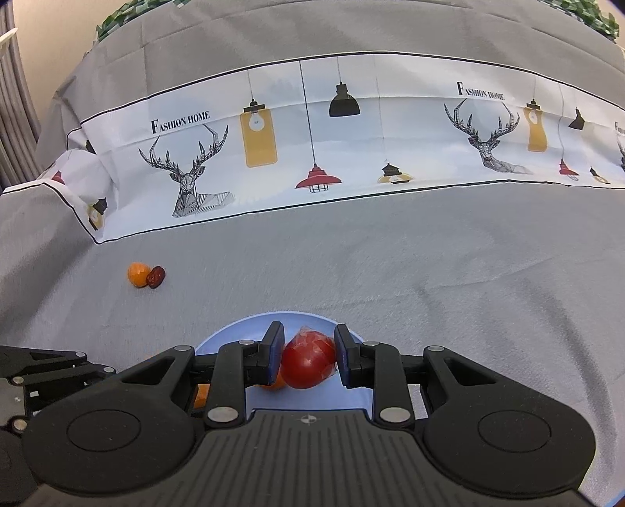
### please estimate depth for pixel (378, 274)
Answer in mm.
338 millimetres

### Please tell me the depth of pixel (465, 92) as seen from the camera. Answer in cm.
44.6 centimetres

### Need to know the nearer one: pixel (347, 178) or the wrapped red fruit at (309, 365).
The wrapped red fruit at (309, 365)

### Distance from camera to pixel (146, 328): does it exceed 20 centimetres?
Yes

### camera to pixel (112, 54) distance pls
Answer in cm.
40.2 centimetres

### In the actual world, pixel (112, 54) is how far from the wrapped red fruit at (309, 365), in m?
0.717 metres

